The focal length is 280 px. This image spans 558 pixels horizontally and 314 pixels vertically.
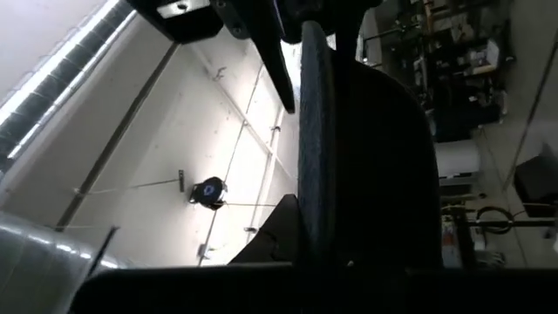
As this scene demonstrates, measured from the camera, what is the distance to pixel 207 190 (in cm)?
266.1

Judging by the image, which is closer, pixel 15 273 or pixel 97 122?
pixel 15 273

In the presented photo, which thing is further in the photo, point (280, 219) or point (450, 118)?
point (450, 118)

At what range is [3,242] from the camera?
1.13 meters

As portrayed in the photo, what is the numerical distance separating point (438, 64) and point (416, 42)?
491 mm

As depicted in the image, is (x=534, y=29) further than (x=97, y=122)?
Yes

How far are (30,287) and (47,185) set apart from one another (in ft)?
2.04

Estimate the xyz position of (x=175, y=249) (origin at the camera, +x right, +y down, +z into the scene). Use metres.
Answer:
(-0.876, 0.748, 2.329)

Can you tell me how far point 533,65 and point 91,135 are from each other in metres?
4.07

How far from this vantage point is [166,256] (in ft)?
7.32

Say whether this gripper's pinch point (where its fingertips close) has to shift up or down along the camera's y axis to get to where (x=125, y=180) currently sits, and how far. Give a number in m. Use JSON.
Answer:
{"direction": "down", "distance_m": 0.134}

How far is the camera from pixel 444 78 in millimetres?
4220

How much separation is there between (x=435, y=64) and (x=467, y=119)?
0.96 metres

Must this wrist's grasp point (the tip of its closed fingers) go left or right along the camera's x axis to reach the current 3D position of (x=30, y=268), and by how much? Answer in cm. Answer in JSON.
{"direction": "left", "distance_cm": 106.2}

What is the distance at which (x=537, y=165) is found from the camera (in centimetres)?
301.8

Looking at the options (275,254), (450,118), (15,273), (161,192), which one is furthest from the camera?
(450,118)

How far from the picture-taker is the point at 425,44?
14.300ft

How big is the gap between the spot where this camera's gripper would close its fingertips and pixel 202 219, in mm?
2712

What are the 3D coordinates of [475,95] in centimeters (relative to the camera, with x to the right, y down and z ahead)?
(284.2, -93.8, 408.8)

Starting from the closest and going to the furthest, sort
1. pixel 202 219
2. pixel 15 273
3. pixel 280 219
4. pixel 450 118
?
pixel 280 219, pixel 15 273, pixel 202 219, pixel 450 118

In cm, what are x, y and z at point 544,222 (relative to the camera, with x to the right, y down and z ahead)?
(261.8, 62.9, 277.9)

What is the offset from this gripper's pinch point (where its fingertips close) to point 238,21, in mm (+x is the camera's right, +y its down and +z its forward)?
(-36, -102, 59)

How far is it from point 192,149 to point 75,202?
3.665 feet

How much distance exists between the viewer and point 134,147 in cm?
211.5

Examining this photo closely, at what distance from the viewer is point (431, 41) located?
170.09 inches

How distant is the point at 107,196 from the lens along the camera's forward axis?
187.9 centimetres

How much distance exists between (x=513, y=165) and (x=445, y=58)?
179.7cm
